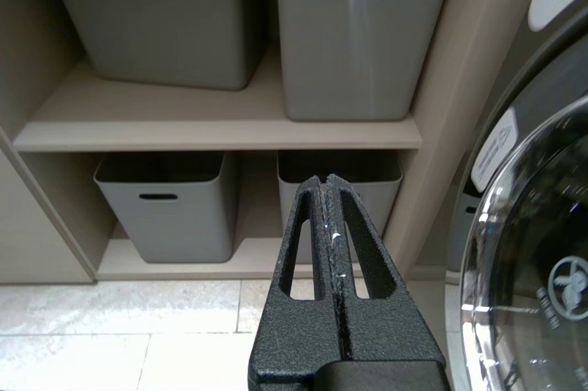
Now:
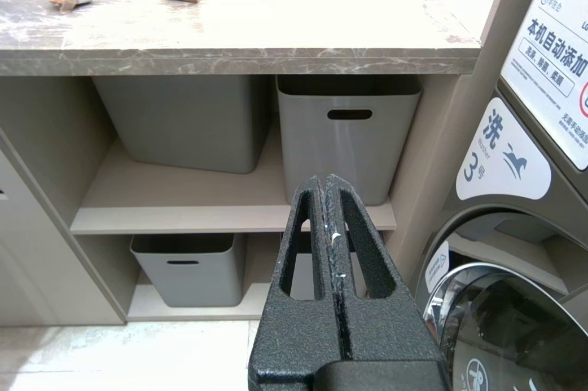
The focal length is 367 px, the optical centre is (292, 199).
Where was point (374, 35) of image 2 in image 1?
out of view
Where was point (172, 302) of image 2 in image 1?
[148, 253]
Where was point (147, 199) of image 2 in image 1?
[114, 114]
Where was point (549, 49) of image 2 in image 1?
out of view
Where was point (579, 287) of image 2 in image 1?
out of view
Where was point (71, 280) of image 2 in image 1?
[23, 219]
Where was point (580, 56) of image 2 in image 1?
out of view
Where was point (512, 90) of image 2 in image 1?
out of view
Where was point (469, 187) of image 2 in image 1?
[557, 0]
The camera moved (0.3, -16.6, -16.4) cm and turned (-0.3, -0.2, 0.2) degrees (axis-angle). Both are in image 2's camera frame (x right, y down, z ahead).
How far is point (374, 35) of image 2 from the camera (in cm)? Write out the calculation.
Same point in image 1: out of view, so can't triangulate
Depth ≈ 50.2 cm
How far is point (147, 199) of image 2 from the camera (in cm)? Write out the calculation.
Same point in image 1: (114, 114)
Lens distortion: small
Without the rotation = (114, 114) rotated by (0.3, 0.2, -0.2) degrees = (115, 113)
Parallax in y = 113 - 199 = -86 px
Pixels from centre = 113 - 199 = -86 px
Depth = (focal length × move down - pixels from centre × move ahead) / parallax = (367 × (-16.6) - (-86) × (-16.4)) / (-86) = (-6092.2 - 1410.4) / (-86) = -7502.6 / (-86) = 87.2 cm
